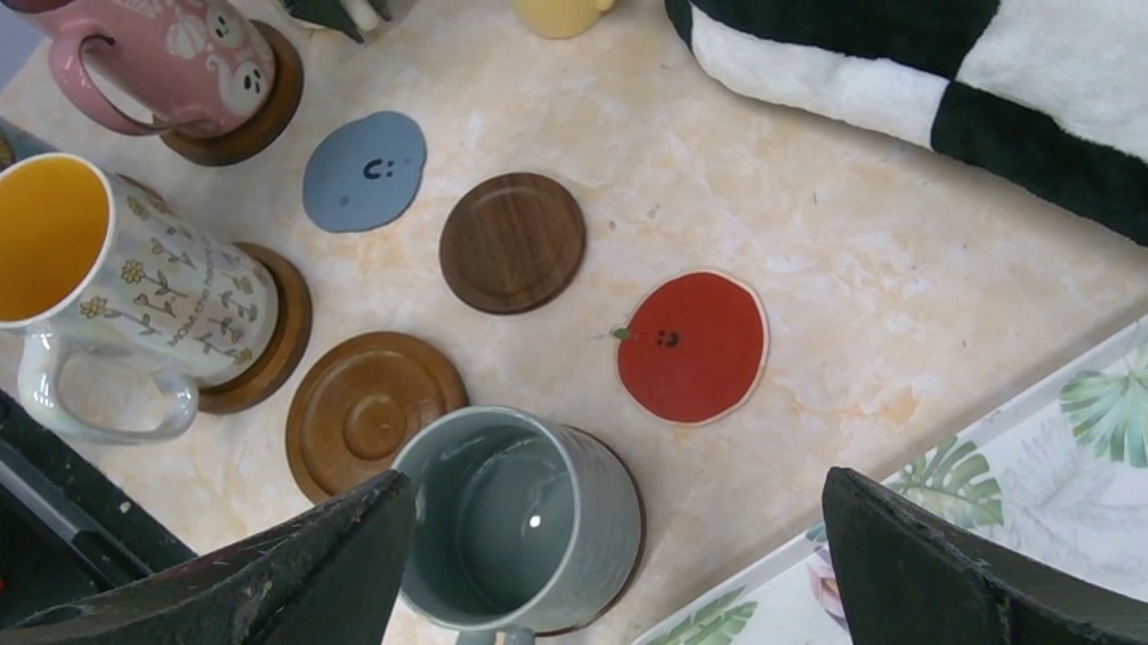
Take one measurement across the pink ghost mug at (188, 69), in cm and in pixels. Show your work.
True size ≈ 12.3 cm
Edges: (51, 69), (273, 69)
Apparent size = 273 - 51 = 222 px
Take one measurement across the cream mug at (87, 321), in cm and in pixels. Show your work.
True size ≈ 11.3 cm
Edges: (31, 411), (163, 204)
Apparent size = √((163 - 31)² + (411 - 204)²) = 246 px
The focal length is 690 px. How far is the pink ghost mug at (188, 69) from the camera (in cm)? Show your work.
Distance from the camera = focal length · true size / apparent size = 690 · 12.3 / 222 = 38.2 cm
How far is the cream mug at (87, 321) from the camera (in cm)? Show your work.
Distance from the camera = focal length · true size / apparent size = 690 · 11.3 / 246 = 31.7 cm
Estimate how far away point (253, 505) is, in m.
0.402
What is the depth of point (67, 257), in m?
0.354
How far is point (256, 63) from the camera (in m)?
0.438
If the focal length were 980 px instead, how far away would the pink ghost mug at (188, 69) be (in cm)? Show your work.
Distance from the camera = focal length · true size / apparent size = 980 · 12.3 / 222 = 54.3 cm
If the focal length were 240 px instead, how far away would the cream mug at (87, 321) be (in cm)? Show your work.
Distance from the camera = focal length · true size / apparent size = 240 · 11.3 / 246 = 11.0 cm
